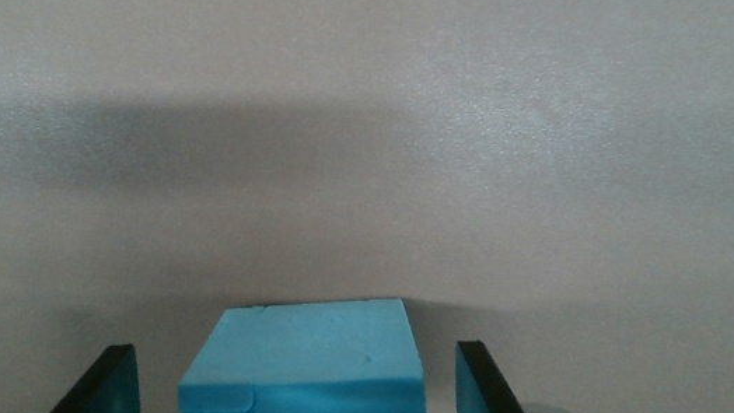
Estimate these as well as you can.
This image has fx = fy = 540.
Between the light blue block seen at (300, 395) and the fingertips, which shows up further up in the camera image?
the fingertips

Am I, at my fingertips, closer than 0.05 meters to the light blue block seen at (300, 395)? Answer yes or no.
yes

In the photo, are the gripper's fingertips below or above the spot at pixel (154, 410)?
above

